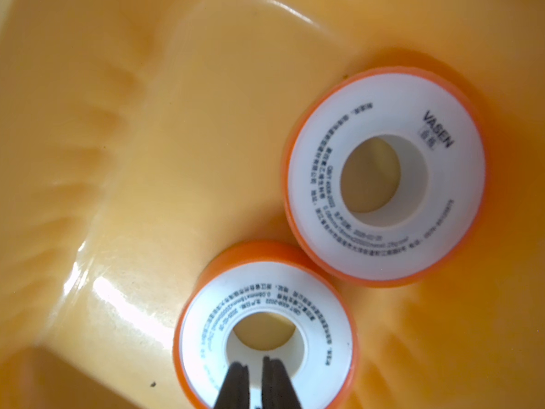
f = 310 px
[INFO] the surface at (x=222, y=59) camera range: 13 cm
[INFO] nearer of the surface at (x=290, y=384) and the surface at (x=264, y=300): the surface at (x=290, y=384)
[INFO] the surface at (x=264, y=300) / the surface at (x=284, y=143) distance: 6 cm
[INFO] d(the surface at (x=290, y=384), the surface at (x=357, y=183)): 8 cm
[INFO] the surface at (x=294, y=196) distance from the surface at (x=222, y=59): 6 cm
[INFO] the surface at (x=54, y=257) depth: 13 cm
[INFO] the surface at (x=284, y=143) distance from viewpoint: 13 cm
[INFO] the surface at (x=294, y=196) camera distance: 11 cm
